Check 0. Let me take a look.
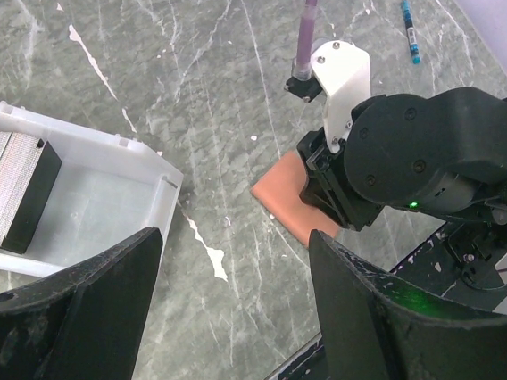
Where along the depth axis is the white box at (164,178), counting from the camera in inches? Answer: 12.8
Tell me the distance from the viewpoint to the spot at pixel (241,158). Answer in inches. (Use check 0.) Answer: 15.9
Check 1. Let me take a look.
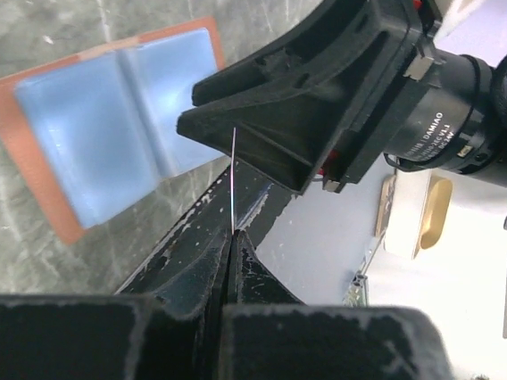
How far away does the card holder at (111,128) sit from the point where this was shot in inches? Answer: 8.7
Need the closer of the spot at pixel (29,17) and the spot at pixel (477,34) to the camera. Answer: spot at pixel (29,17)
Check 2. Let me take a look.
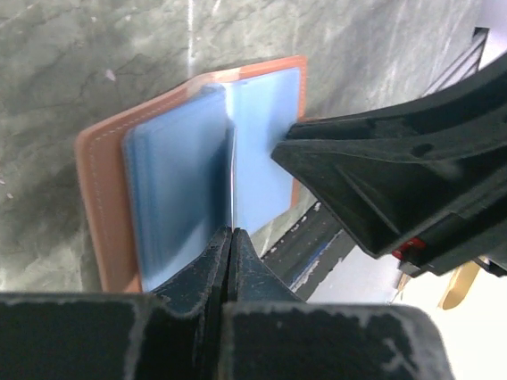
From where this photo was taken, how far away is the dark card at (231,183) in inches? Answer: 7.3
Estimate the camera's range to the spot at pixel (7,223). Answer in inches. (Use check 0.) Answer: 10.4
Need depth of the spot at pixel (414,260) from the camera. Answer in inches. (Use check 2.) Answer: 6.8
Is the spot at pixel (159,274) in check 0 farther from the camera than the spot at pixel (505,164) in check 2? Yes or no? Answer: yes
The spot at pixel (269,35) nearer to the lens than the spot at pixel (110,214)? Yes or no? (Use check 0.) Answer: no
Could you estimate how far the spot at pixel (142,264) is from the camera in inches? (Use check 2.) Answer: 5.8
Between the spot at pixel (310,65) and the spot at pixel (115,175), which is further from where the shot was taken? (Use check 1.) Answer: spot at pixel (115,175)
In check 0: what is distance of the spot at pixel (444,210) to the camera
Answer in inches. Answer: 7.6
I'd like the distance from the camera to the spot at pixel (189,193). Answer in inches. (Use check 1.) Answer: 12.1
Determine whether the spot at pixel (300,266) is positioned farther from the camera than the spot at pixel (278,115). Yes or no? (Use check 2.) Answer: yes
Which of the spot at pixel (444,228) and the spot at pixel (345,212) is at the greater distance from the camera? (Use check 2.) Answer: spot at pixel (345,212)
